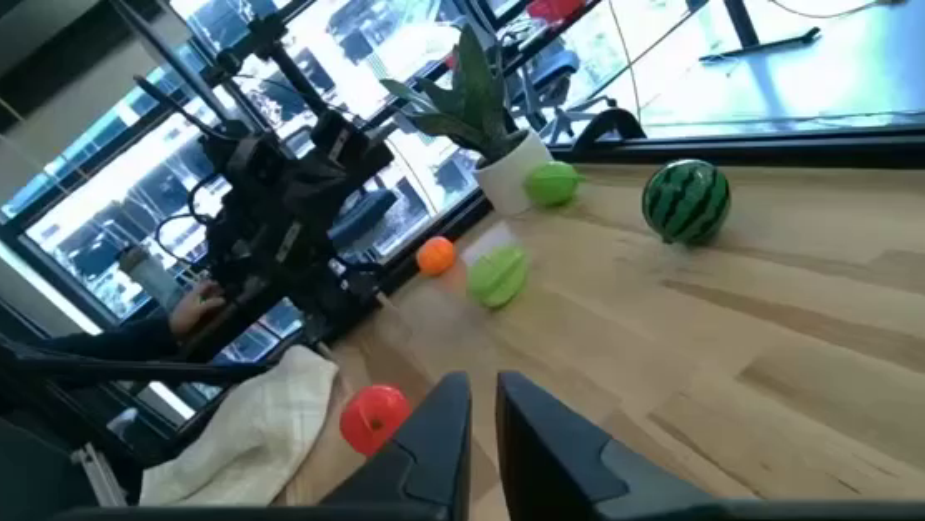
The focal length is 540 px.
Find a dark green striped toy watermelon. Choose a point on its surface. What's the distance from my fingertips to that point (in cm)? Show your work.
Where the fingertips would meet: pixel (484, 394), depth ≈ 10.9 cm
Dark green striped toy watermelon: pixel (686, 190), depth ≈ 39.8 cm
Forward = object depth - fingertip depth = 39.8 - 10.9 = 28.9 cm
Right of the fingertips ≈ 17.7 cm
Down from the fingertips ≈ -10.1 cm
Total distance = √(forward² + right² + down²) = √(28.9² + 17.7² + (-10.1)²) = 35.4 cm
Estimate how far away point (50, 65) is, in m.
3.11
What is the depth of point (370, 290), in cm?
77.8
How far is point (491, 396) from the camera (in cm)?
43.3
